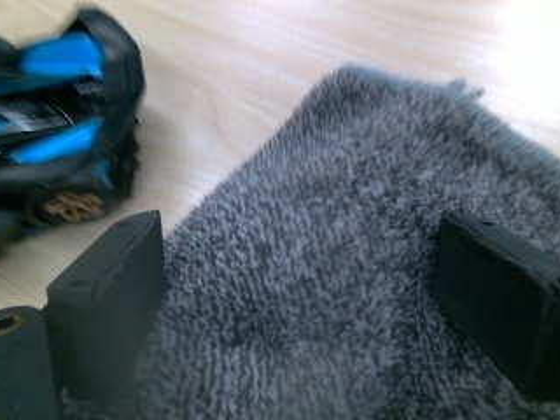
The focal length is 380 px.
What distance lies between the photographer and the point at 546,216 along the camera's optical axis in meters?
0.111

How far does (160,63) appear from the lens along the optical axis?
161mm

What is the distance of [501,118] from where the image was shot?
0.493 feet

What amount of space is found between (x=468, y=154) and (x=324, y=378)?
0.281 ft

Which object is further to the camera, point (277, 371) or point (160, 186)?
point (160, 186)

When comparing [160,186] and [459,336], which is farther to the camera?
[160,186]

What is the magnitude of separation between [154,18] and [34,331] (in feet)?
0.532

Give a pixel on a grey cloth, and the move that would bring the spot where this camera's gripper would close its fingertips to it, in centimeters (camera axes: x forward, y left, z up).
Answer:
(350,244), offset (-0.8, -1.5, -0.3)

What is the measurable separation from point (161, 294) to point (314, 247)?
0.041m

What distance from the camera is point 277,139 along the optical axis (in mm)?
138

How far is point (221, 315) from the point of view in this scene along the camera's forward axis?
94 mm

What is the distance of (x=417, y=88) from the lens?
0.477 feet

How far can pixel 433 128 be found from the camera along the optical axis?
0.133m

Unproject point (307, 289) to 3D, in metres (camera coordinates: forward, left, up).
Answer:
(0.098, -0.007, -0.020)

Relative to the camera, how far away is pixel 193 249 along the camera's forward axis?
0.103 meters

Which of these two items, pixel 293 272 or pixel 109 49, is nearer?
pixel 293 272

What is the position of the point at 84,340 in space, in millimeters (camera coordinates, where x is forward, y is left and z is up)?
(59, 31, -21)
